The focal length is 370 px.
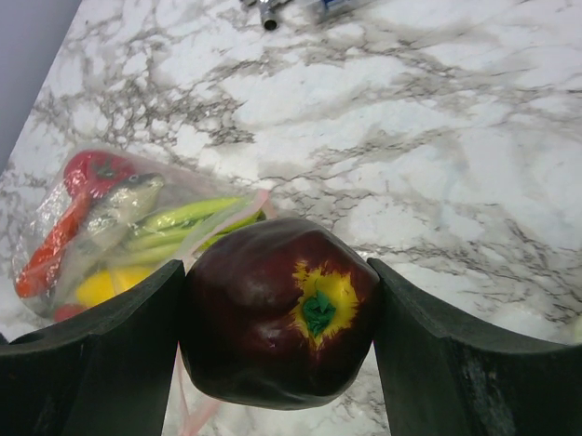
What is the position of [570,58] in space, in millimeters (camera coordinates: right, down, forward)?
(212, -122, 273)

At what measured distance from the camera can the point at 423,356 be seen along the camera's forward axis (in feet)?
0.28

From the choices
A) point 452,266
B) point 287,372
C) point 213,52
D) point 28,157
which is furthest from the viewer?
point 28,157

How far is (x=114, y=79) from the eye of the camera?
577mm

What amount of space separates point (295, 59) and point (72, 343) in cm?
39.3

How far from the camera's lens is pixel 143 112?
1.689 feet

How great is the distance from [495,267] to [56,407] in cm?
27.4

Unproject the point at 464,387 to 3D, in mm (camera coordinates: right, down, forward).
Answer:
(31, 30, 63)

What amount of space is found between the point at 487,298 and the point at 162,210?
0.32 m

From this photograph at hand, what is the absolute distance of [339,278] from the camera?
0.11 m

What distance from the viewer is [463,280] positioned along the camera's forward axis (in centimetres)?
27.0

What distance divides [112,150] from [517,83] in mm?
502

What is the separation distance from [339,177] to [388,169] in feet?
0.15

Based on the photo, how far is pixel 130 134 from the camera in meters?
0.52

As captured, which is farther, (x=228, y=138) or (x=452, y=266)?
(x=228, y=138)

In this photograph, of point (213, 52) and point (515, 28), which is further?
point (213, 52)

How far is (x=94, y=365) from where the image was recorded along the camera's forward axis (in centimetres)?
7.5

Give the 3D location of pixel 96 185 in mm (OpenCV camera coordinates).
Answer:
(-216, -36, 404)

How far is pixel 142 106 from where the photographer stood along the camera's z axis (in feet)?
1.71

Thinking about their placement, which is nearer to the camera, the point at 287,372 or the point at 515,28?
the point at 287,372

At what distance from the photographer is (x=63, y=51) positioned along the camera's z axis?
0.69 m

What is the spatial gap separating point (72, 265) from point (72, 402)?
0.38m

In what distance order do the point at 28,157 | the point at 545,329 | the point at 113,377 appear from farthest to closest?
1. the point at 28,157
2. the point at 545,329
3. the point at 113,377
